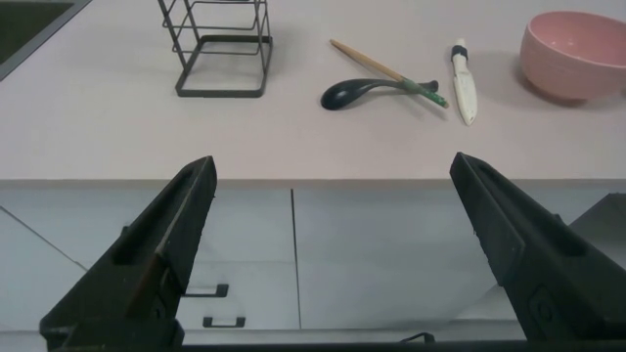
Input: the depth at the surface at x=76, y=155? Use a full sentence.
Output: In camera coordinates, the surface at x=76, y=155 has a depth of 13.2 inches.
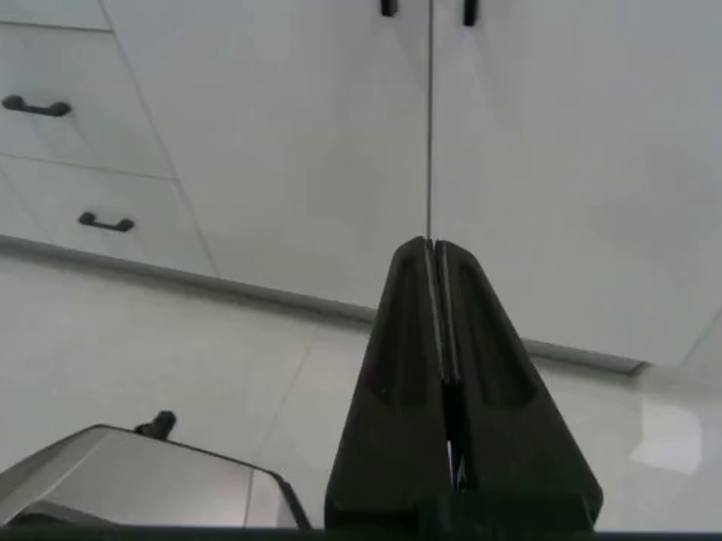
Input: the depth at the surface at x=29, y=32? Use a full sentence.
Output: In camera coordinates, the surface at x=29, y=32 has a depth of 26.4 inches.
